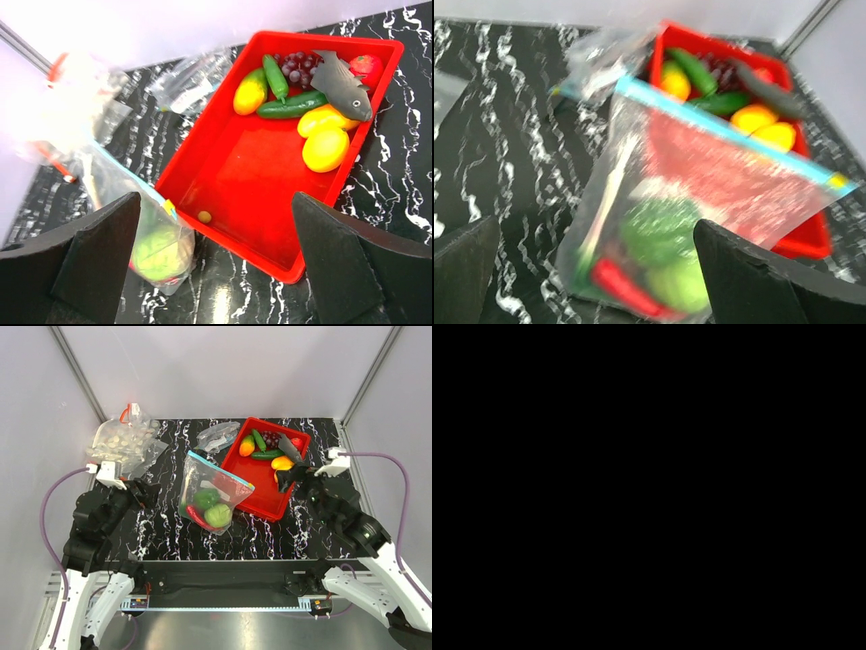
How far left or right should I steer the arm to line up with the bag at <705, 196>?
right 0.112 m
Along the gripper's pointing direction, would the bag at <705, 196> lie beyond a 0.1 m advance?
yes
